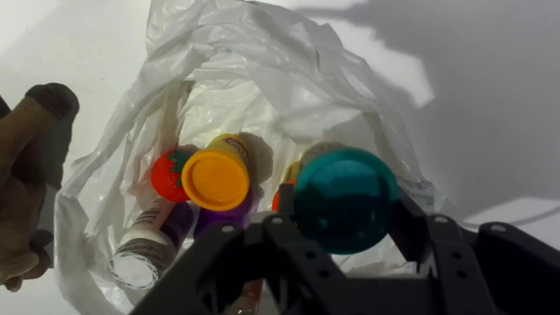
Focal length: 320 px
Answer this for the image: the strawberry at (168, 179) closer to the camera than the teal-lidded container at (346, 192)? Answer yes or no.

no

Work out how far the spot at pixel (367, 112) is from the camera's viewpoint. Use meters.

0.219m

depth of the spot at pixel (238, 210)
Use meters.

0.271m

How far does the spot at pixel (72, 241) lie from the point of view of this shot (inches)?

10.2in

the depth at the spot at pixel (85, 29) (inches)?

10.0in

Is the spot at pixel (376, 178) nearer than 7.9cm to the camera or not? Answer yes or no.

no

